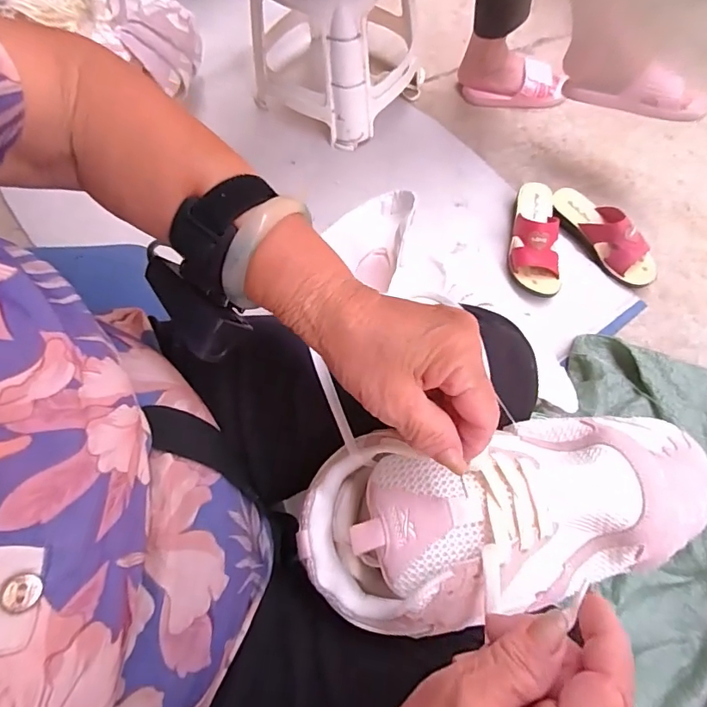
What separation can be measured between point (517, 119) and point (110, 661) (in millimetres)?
1111

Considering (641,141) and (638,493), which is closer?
(638,493)

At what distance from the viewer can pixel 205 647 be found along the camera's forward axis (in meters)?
0.28

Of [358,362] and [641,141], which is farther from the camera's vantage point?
[641,141]

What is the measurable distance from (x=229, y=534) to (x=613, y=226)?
792 millimetres

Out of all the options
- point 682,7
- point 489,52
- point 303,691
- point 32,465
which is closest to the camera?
point 32,465

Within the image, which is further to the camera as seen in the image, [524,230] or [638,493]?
[524,230]

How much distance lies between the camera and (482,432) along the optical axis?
242 mm

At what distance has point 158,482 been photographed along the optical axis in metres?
0.28

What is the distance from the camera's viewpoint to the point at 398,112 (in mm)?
991

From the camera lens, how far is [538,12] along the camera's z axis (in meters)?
1.06

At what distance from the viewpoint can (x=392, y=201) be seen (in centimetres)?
56.6

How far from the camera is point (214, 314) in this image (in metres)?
0.28

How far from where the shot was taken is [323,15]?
2.515 feet

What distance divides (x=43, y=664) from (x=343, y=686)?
6.71 inches

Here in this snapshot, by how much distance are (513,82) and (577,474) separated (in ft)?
3.12

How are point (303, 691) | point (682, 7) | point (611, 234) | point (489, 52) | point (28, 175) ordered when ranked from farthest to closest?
1. point (682, 7)
2. point (489, 52)
3. point (611, 234)
4. point (303, 691)
5. point (28, 175)

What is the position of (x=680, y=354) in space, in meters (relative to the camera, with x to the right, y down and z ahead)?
(0.549, -0.003, 0.806)

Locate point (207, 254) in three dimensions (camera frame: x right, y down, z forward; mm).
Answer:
(-75, -52, 248)

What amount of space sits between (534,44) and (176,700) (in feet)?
4.35

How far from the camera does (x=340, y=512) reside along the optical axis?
1.076ft

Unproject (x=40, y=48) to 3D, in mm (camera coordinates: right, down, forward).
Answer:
(-158, -155, 237)

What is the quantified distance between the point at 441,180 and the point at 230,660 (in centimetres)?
85.4
